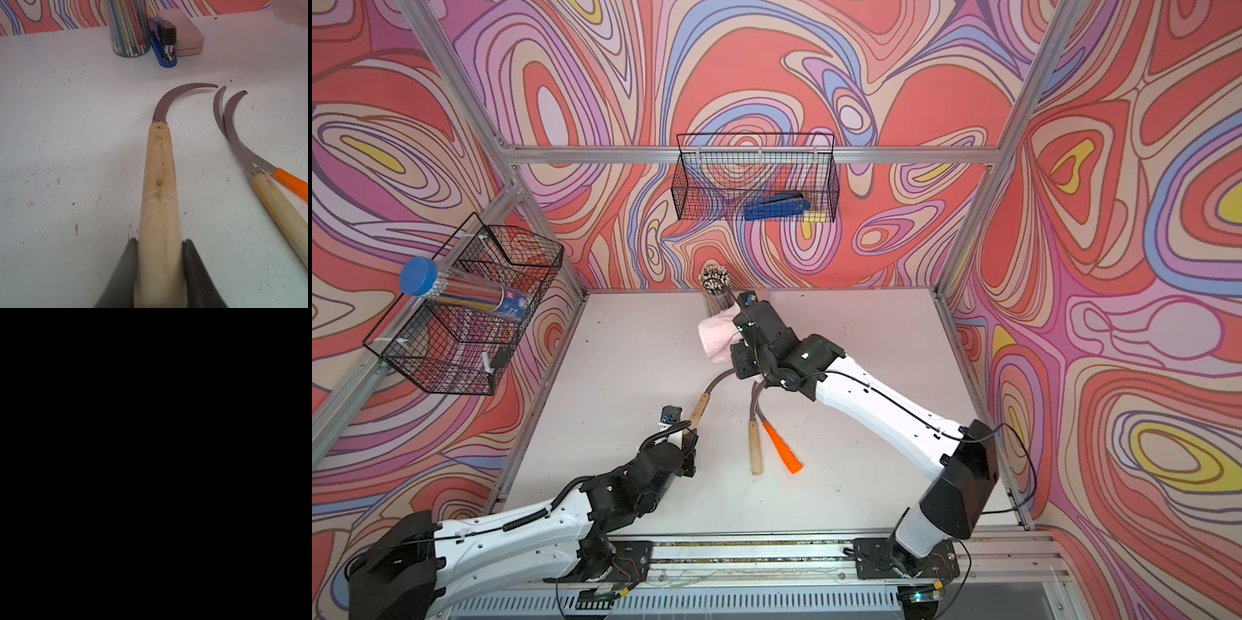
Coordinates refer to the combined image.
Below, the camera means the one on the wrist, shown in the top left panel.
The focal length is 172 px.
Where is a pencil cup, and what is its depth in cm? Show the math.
Position in the image: (129, 28)
Endpoints: (110, 30), (147, 25)
Size in the image = sqrt((147 - 110)**2 + (30 - 25)**2) = 37 px
Actual size ~ 7.3 cm
Depth = focal length * actual size / size in the image = 172 * 7.3 / 37 = 33.9 cm
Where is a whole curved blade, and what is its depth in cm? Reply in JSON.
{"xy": [176, 93], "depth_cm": 29.7}
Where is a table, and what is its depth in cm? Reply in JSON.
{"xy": [17, 134], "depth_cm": 25.1}
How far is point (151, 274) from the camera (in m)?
0.069
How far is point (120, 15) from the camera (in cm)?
31.1
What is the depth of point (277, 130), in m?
0.257
